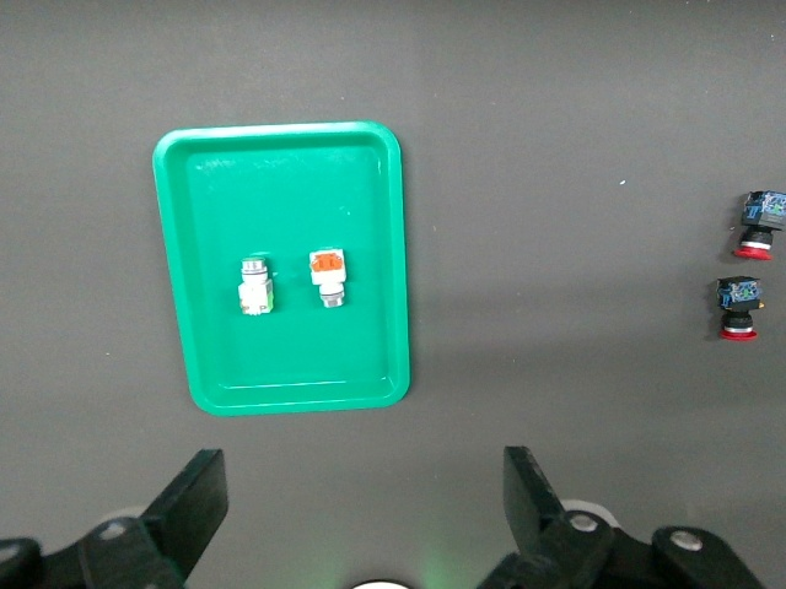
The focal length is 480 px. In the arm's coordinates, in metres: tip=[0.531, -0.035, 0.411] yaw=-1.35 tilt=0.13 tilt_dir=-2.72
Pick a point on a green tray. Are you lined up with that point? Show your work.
Green tray: pixel (370, 246)
Spot straight below the gripper: (378, 277)
Offset right in the image ≈ -0.008 m
Offset up in the image ≈ 0.039 m
Image right, in the arm's axes = (cos(yaw), sin(yaw)) = (cos(-1.35), sin(-1.35)) = (0.219, -0.976)
Image up, in the arm's axes = (-sin(yaw), cos(yaw)) = (0.976, 0.219)
Move = offset right · image right + offset up · image up = -0.008 · (0.219, -0.976) + 0.039 · (0.976, 0.219) = (0.036, 0.016) m
New position = tip + move = (0.531, -0.035) + (0.036, 0.016) = (0.567, -0.019) m
Length of the move = √(0.036² + 0.016²) = 0.039 m
Lined up (within 0.02 m)? 0.039 ≥ 0.02, so no
